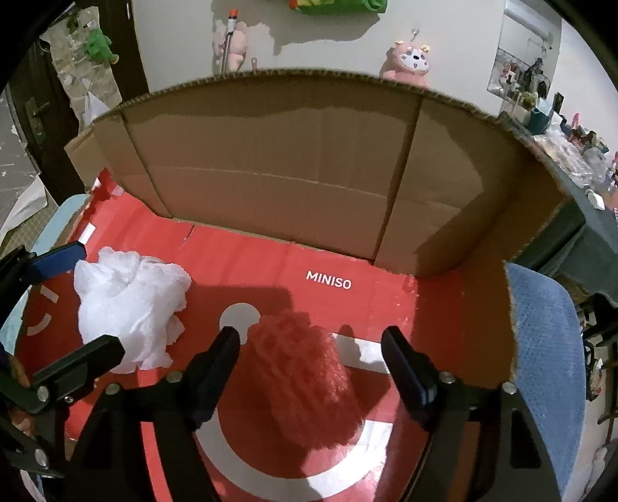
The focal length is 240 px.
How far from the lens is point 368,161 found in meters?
0.115

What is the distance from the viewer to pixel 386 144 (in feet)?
0.339

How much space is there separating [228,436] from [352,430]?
8.4 cm

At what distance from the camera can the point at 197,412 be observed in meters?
0.060

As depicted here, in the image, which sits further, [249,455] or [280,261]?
[280,261]

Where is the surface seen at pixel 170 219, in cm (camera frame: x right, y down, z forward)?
(-15.1, -5.3, 22.1)

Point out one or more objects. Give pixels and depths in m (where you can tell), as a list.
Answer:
- towel (541, 348)
- flattened bag (328, 286): 0.180 m
- open cardboard box (270, 174): 0.143 m

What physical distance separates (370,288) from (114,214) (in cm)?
26.8

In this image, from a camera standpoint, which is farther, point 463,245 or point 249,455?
point 463,245

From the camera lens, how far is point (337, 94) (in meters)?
0.088

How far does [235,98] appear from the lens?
0.101m

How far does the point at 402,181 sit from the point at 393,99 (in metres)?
0.048

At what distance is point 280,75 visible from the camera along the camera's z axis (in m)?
0.086

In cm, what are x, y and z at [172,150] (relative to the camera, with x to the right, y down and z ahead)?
(-10.4, -8.9, 14.2)

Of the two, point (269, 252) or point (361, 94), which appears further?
point (269, 252)

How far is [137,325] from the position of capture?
10.9 centimetres

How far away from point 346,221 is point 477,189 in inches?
3.51

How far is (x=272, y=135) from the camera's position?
0.118m
